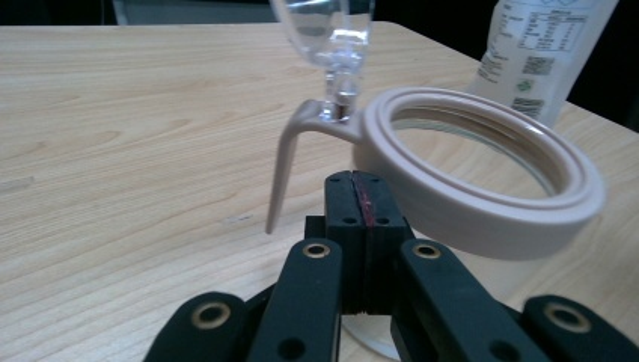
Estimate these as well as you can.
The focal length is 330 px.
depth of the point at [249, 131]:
26 centimeters
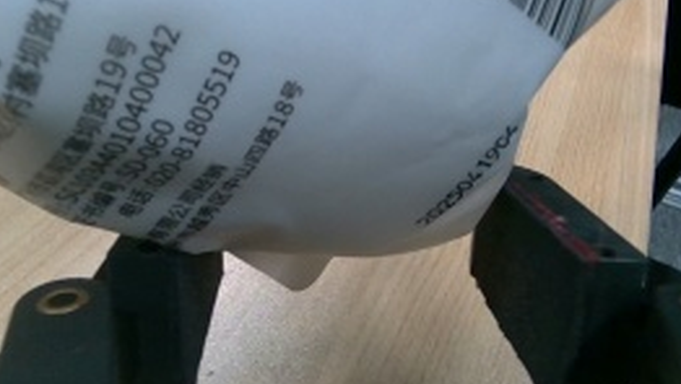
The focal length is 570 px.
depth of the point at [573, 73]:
24 centimeters
